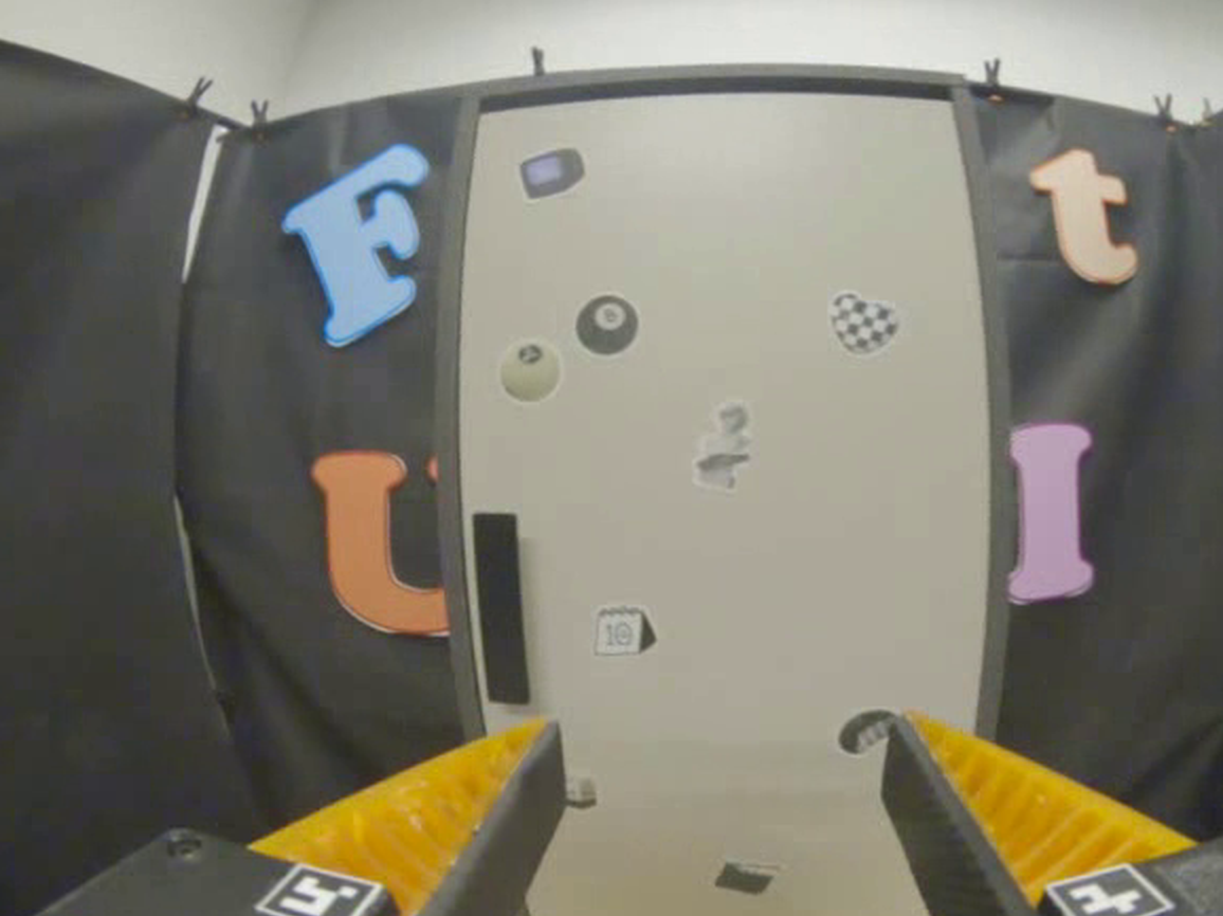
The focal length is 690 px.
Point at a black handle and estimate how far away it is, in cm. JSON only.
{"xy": [498, 608], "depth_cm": 44.2}
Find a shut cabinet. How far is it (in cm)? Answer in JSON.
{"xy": [724, 538], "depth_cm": 45.1}
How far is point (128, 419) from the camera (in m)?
0.802
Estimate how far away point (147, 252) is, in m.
0.812
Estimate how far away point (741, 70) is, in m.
0.438
